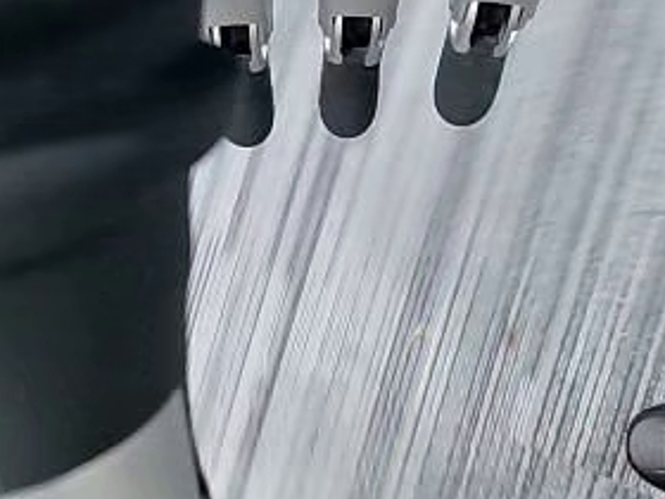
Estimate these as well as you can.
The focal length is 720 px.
Query: Is the distance from the camera to the spot at (599, 474) greater than the distance to the spot at (331, 359)? True or false?
Result: False
Query: Is the distance from the camera to the spot at (274, 483) greater than the distance to the spot at (540, 433)? True or false?
Result: True
Query: How far is the spot at (331, 359) away from the spot at (540, 433)?
Result: 176 millimeters
Query: what depth is the spot at (599, 445) at
Result: 542 millimeters
Query: I'd like the distance from the camera to the spot at (383, 398).
Result: 604 millimeters
Query: Judge whether the spot at (357, 357) lies more than 300 millimeters away from the camera. True or false?
Result: True
